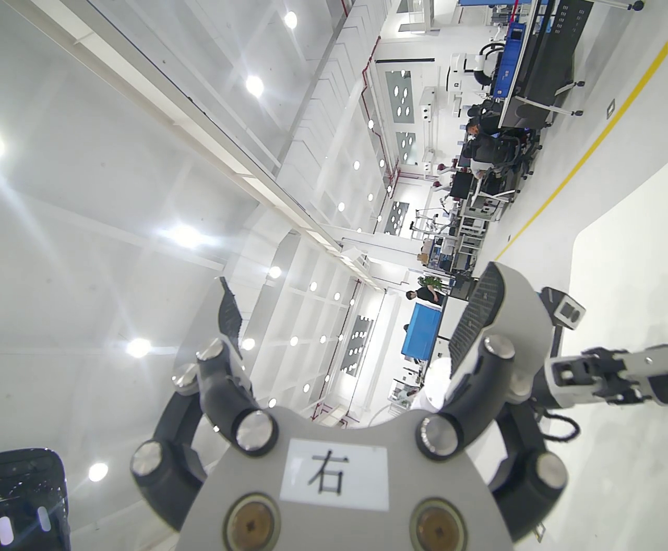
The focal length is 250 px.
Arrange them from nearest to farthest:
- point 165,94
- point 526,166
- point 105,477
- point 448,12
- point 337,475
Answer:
point 337,475, point 165,94, point 105,477, point 526,166, point 448,12

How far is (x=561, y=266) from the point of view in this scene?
2.146 metres

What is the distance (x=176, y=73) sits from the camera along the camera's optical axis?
2.544m

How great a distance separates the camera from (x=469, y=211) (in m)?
5.208

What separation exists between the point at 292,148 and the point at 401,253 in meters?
3.406

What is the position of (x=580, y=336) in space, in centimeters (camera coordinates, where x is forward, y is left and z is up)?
(46.1, -47.3, -13.9)

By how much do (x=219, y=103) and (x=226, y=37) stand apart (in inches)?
31.65

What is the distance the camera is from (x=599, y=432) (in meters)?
0.342

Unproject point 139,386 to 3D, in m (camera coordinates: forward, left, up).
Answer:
(2.849, 2.406, -1.472)

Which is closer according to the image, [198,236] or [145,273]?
[145,273]

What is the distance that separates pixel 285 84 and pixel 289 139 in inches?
33.60

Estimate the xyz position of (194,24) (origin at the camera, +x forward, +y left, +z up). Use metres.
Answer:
(2.566, 1.619, 2.733)

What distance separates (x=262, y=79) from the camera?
3.589m

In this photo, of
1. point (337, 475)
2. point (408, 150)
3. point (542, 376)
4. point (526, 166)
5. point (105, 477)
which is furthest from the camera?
point (408, 150)

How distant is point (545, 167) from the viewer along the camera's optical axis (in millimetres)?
3142

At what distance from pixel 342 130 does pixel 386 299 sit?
175.16 inches

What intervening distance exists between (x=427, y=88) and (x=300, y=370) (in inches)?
281.22

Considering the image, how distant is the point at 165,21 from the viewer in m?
2.303

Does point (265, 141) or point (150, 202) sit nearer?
point (150, 202)

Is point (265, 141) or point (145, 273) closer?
point (145, 273)

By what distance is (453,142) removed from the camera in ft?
20.187

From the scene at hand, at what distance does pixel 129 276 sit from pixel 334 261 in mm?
4452

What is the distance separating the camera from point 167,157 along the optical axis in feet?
8.985
